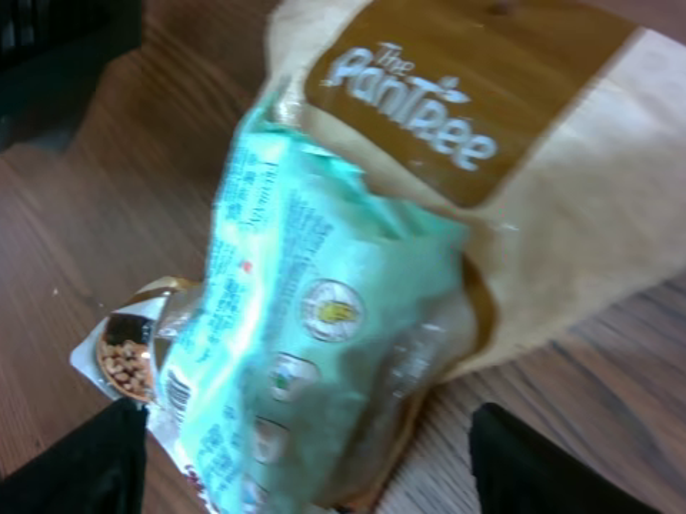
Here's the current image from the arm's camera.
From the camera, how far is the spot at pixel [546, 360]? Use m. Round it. 0.14 m, roughly.
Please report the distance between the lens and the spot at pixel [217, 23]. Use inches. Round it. The spot at pixel [217, 23] sits about 9 in away.
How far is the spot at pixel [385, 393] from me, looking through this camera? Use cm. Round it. Maybe 12 cm.
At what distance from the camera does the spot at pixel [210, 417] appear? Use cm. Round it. I'd estimate 13 cm.
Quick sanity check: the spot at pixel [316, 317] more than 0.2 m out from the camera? no
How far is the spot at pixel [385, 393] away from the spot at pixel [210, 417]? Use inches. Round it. Best guess: 2 in.
